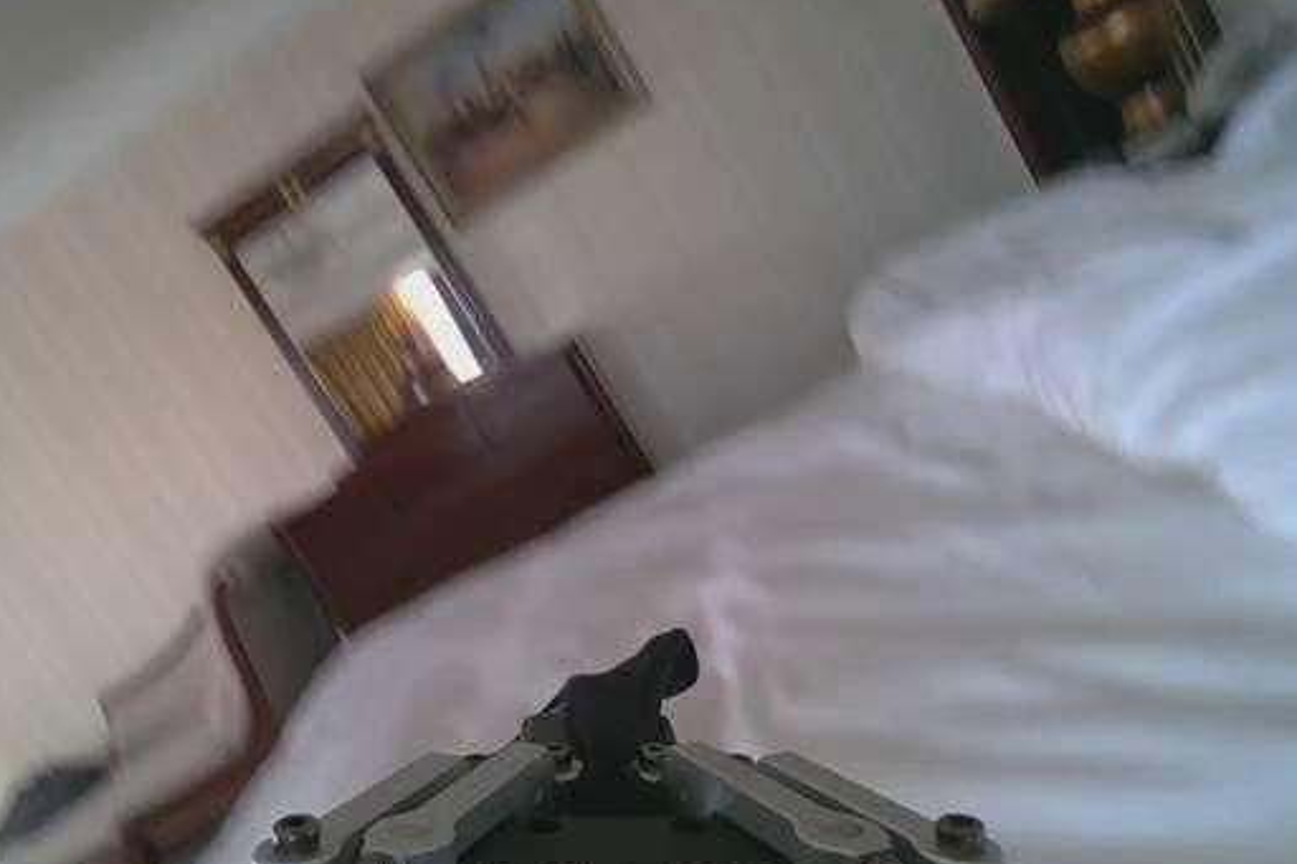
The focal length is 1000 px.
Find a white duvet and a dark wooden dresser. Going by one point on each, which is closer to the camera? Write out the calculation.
White duvet: pixel (1014, 624), depth: about 60.1 cm
Dark wooden dresser: pixel (530, 444), depth: about 314.1 cm
Compare the depths: 60.1 < 314.1
Closer: white duvet
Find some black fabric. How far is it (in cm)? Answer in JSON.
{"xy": [56, 786], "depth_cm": 350.7}
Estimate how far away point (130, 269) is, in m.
3.585
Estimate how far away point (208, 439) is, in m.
3.685
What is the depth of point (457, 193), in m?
3.437
